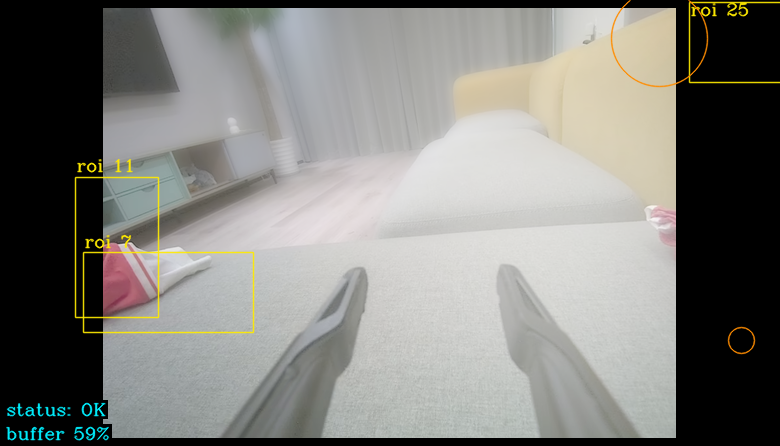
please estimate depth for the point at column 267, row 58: Roughly 3.86 meters.
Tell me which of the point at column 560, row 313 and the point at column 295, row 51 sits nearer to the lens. Going with the point at column 560, row 313.
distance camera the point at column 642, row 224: 0.39 meters from the camera.
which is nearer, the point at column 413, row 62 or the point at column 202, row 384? The point at column 202, row 384 is in front.
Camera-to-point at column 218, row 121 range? Roughly 3.08 meters from the viewpoint.
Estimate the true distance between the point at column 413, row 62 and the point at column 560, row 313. I'd say 3.75 meters.
